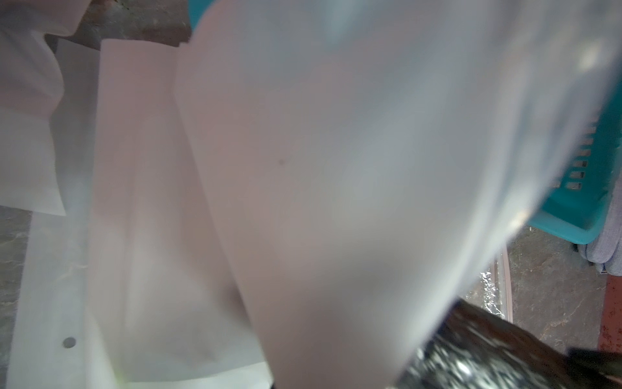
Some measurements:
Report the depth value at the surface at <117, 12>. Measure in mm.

Its depth is about 152 mm.

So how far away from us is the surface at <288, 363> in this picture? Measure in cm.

Approximately 6.5 cm.

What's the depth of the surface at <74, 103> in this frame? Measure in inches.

Its depth is about 5.7 in.

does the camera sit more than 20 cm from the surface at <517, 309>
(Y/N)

Y.

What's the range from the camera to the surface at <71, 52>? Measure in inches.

Maybe 5.7 in.

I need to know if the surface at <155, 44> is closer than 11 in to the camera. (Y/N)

Y.

